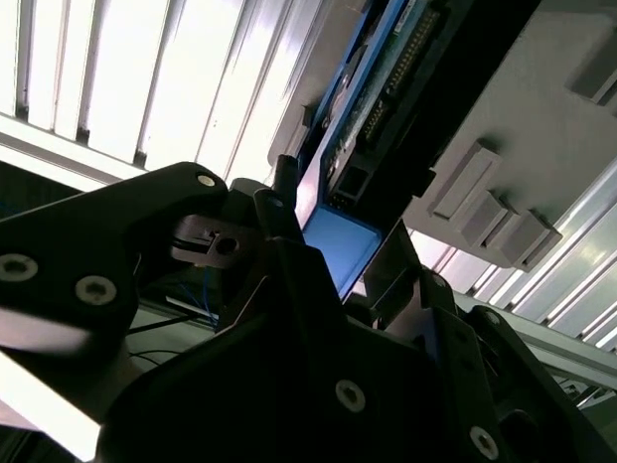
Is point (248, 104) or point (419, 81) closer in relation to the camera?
point (419, 81)

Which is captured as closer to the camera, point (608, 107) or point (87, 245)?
point (87, 245)

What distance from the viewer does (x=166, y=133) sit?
0.264 meters

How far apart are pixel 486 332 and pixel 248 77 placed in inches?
7.90

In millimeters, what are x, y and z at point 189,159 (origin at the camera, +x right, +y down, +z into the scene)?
(-83, -50, 273)

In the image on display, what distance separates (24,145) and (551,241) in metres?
0.369

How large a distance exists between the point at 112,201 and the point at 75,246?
0.018 metres

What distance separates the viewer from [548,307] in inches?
13.05

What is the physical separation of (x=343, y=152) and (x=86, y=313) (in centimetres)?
7.9

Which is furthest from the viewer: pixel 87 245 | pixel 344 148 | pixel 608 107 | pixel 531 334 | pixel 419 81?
pixel 531 334

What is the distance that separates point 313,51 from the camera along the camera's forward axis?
0.746ft

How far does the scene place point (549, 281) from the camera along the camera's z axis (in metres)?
0.317

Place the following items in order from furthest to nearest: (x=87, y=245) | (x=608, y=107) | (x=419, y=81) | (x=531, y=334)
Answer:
1. (x=531, y=334)
2. (x=608, y=107)
3. (x=419, y=81)
4. (x=87, y=245)

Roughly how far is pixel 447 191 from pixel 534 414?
19.0cm

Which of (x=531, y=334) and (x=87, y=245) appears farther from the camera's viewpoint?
(x=531, y=334)

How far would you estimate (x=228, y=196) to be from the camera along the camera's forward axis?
0.112m

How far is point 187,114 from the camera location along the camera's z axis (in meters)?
0.256

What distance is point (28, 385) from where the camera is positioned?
6.1cm

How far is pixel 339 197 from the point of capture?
0.112 meters

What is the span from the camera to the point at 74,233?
0.072 m

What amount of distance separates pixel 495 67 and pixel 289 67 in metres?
0.168

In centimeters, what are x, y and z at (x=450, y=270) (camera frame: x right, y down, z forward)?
(11.4, 3.1, 31.5)

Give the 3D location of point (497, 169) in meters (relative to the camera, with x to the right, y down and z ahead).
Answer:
(0.126, -0.041, 0.261)
